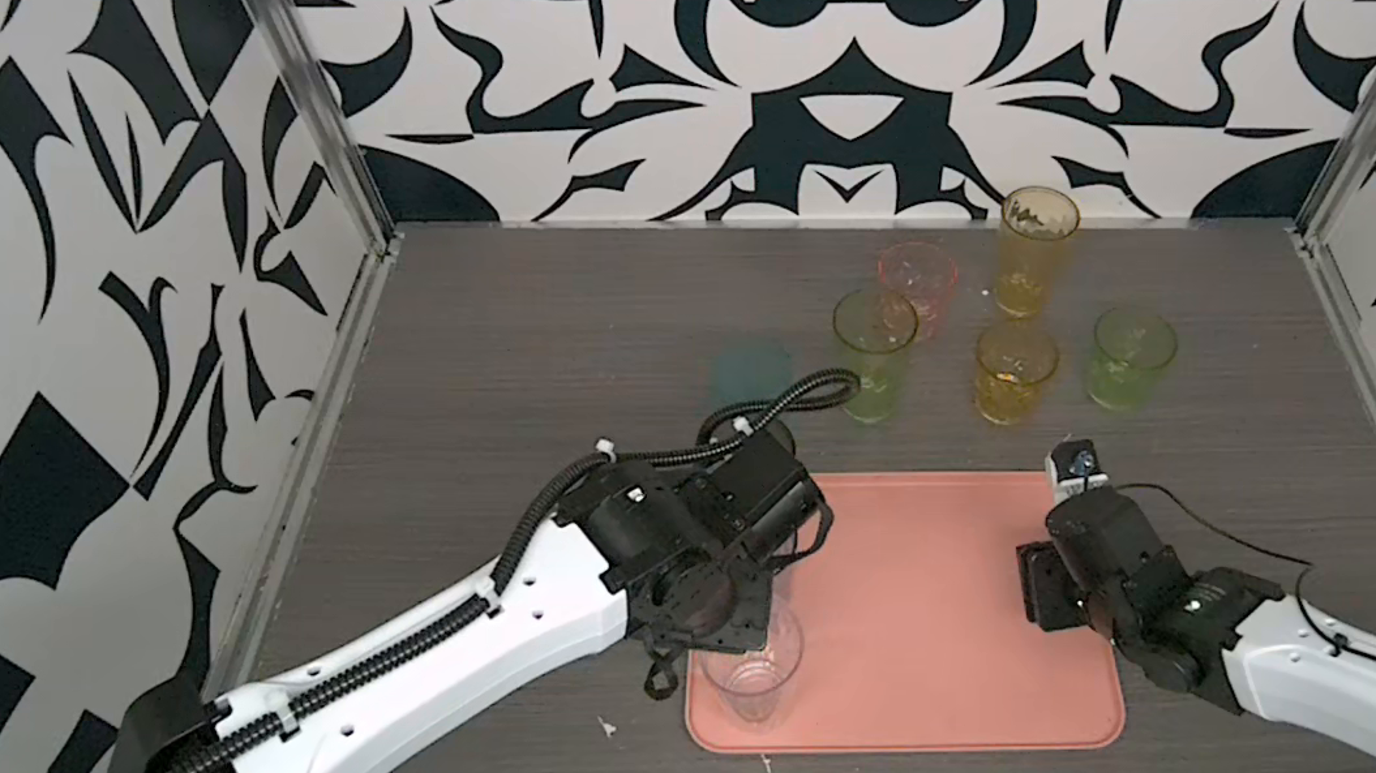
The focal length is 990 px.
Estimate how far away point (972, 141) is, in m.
1.206
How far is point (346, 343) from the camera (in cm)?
119.7
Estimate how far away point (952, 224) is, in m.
1.277
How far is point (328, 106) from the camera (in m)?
1.124
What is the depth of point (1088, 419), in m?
1.078
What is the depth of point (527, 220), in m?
1.289
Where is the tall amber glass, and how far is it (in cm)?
(1033, 252), 111.8 cm
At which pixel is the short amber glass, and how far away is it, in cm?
(1011, 370), 107.8 cm
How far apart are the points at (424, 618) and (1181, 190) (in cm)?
108.1
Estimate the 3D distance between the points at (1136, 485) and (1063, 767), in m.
0.255
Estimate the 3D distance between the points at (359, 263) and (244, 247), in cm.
26.5
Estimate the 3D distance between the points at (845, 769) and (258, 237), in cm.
79.0
